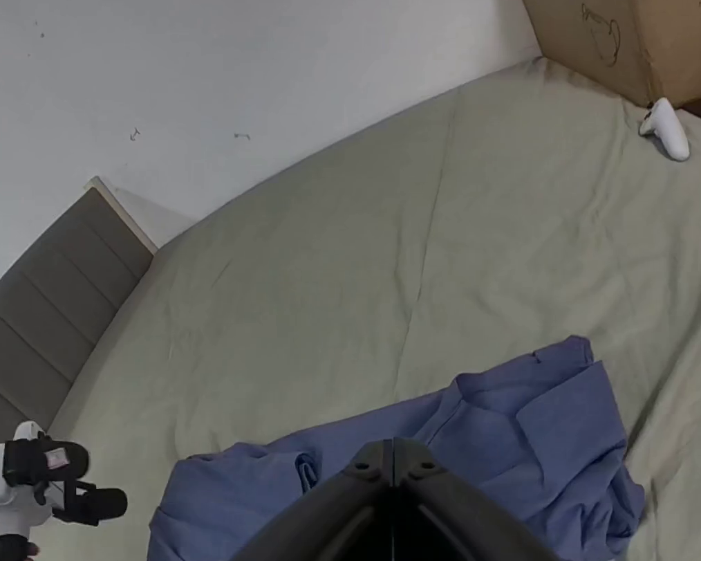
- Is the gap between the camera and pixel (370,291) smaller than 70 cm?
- Yes.
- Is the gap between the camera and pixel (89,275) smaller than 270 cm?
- Yes.
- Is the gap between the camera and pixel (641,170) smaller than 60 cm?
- Yes.
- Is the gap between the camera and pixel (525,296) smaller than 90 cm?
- Yes.
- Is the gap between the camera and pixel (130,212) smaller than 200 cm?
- Yes.
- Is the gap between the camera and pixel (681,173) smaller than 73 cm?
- Yes.
